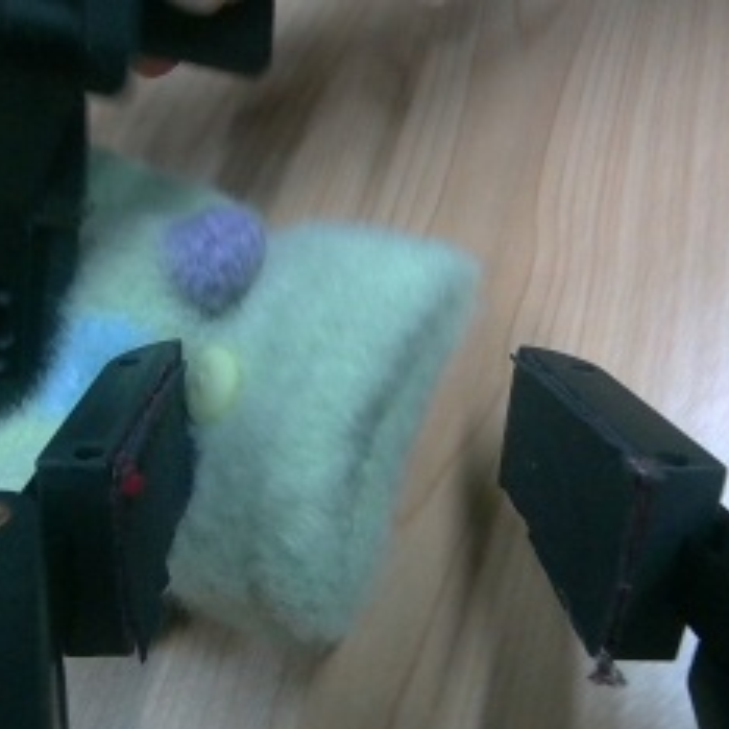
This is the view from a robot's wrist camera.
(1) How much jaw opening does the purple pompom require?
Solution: 1.7cm
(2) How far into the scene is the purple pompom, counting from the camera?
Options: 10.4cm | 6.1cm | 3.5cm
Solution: 10.4cm
